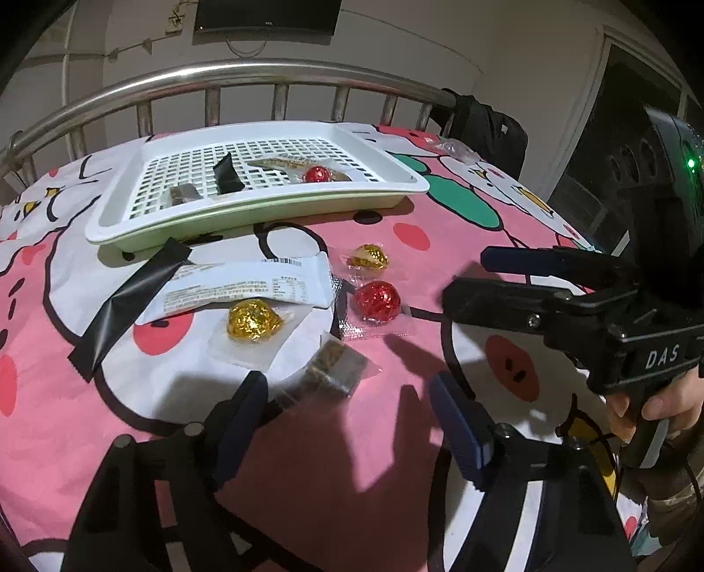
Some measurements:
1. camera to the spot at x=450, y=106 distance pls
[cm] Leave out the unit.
60
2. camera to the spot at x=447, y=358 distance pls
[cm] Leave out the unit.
16
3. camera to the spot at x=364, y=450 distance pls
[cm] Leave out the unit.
11
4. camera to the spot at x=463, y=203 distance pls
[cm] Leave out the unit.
32
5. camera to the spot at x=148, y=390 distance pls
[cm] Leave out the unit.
11
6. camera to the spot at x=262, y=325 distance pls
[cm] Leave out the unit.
13
